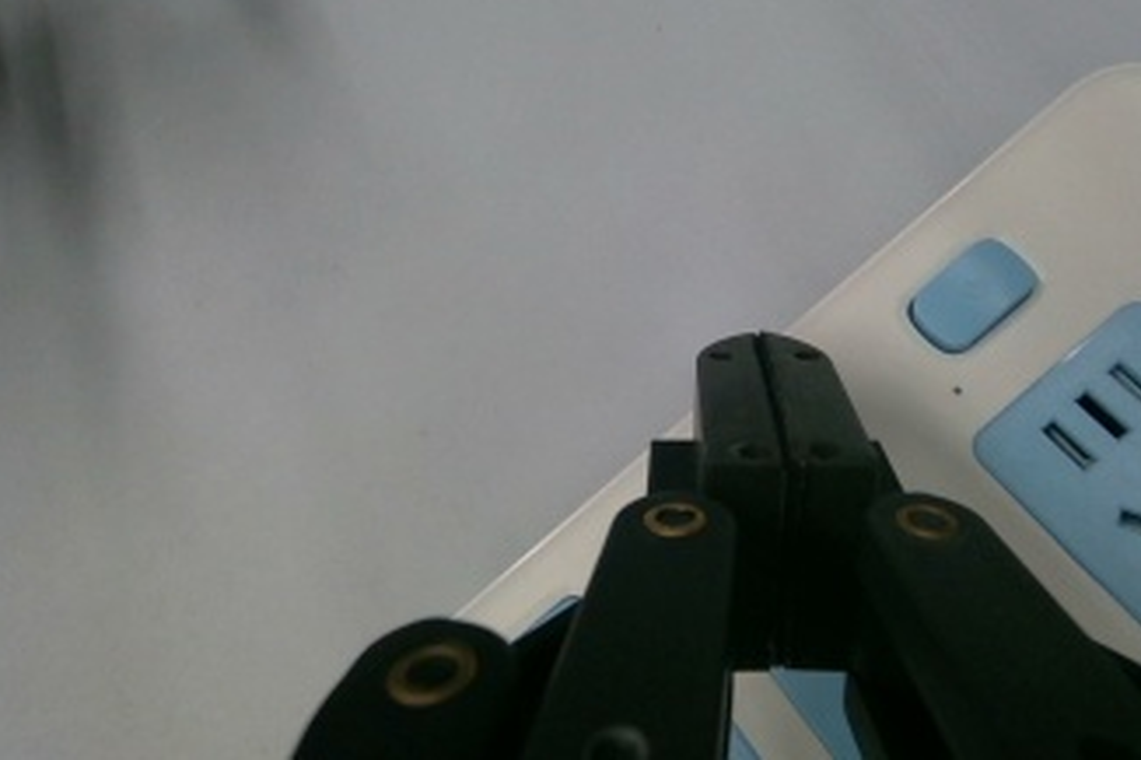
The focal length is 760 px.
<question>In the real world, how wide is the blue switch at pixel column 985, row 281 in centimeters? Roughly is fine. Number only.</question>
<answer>1</answer>
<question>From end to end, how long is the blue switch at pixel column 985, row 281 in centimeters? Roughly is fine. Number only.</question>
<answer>2</answer>
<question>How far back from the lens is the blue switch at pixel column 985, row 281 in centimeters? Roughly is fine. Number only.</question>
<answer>12</answer>
